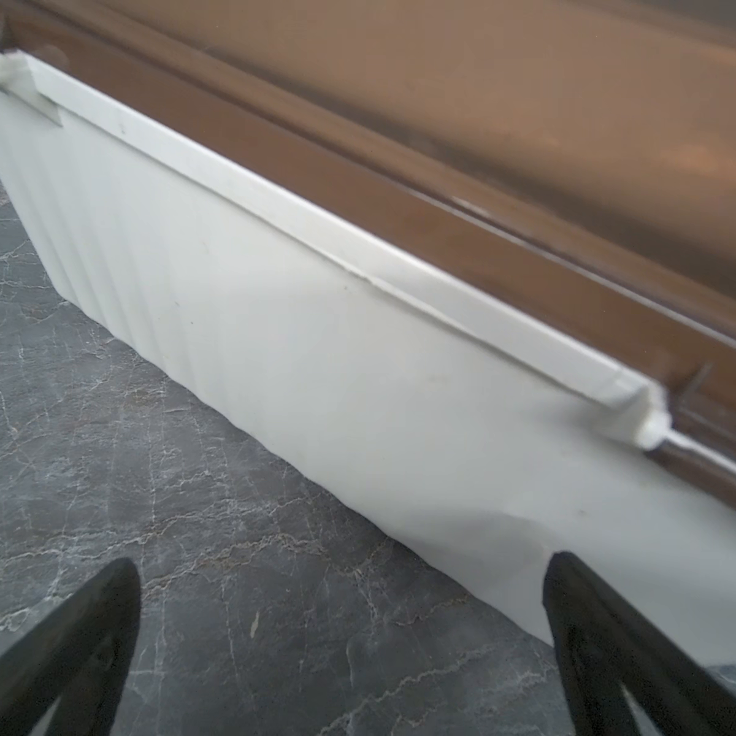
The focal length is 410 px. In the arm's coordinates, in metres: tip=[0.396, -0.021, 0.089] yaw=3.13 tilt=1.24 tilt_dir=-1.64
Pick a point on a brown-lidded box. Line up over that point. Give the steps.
Brown-lidded box: at (332, 383)
Spot straight below the gripper: (306, 662)
Offset right in the image ≈ -0.005 m, after correcting for the viewing angle (in raw pixels, the point is right of the landing spot)
Offset up in the image ≈ 0.051 m
Image right, in the arm's axes = (cos(yaw), sin(yaw)) = (cos(3.13), sin(3.13)) = (-1.000, 0.012)
Image up, in the arm's axes = (-sin(yaw), cos(yaw)) = (-0.012, -1.000)
Move = offset right · image right + offset up · image up = -0.005 · (-1.000, 0.012) + 0.051 · (-0.012, -1.000) = (0.004, -0.051) m
Goal = tip + move = (0.396, -0.021) + (0.004, -0.051) = (0.400, -0.072) m
Length of the move = √(0.004² + (-0.051)²) = 0.051 m
Lined up before the move (within 0.02 m)? 0.051 ≥ 0.02, so no
